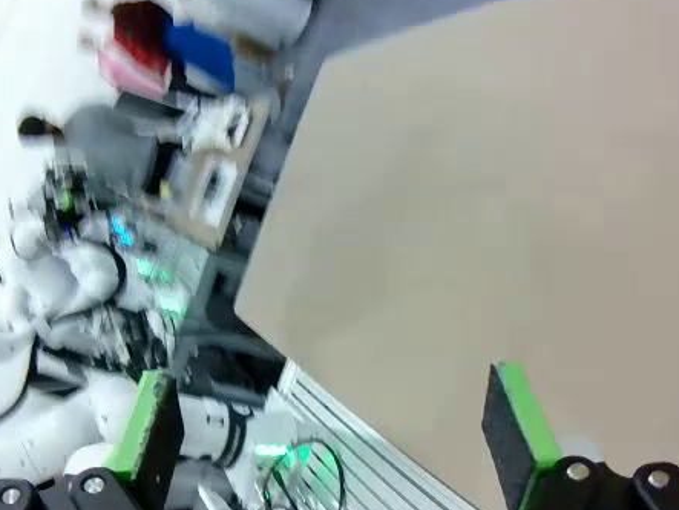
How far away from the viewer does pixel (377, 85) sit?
94.4 centimetres
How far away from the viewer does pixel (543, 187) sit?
55.6 centimetres
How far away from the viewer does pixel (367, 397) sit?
69.9 centimetres
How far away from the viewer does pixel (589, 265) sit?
47.8 centimetres
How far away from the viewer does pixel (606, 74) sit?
51.6 centimetres
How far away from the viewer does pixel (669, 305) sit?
39.5 centimetres
